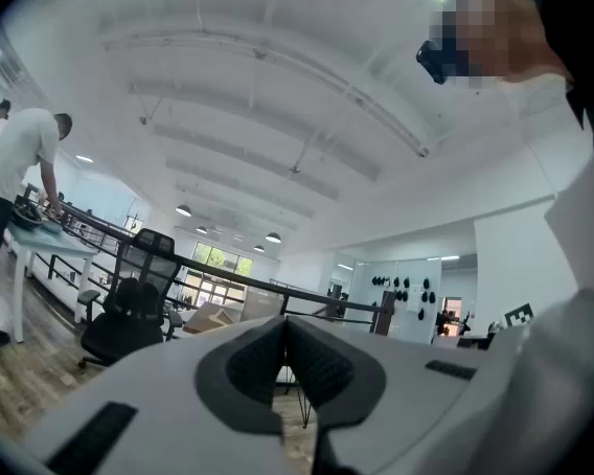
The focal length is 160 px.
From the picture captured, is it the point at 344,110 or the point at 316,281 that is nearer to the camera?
the point at 344,110

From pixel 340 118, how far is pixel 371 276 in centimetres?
447.0

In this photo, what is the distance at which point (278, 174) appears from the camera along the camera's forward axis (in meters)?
3.90

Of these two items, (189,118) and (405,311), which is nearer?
(189,118)

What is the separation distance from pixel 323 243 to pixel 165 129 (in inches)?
211.94

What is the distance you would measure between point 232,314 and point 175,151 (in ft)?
16.86

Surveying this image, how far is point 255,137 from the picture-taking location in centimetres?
304.0

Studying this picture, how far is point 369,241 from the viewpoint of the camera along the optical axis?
9.656 feet

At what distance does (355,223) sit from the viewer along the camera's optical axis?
3508mm

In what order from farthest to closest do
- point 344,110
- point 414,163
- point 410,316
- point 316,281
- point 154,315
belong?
1. point 316,281
2. point 410,316
3. point 414,163
4. point 344,110
5. point 154,315

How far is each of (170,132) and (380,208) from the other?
532.5 centimetres

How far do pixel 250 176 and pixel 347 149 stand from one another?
9.578 feet

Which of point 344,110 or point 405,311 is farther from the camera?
point 405,311

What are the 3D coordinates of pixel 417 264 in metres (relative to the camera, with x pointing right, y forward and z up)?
(3.169, 3.597, -0.682)

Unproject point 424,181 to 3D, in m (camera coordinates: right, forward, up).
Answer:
(2.064, 2.127, 0.899)

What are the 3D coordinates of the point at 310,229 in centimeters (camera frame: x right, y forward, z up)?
(47.2, 565.1, 28.3)

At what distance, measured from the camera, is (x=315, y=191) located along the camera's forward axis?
14.240 feet

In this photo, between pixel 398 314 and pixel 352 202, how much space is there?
316.5cm

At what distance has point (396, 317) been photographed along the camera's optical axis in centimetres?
355.5

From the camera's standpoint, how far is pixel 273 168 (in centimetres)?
383.8

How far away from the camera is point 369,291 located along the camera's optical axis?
466.8 centimetres

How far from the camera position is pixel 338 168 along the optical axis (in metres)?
3.40

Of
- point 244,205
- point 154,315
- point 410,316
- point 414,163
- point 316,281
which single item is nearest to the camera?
point 154,315
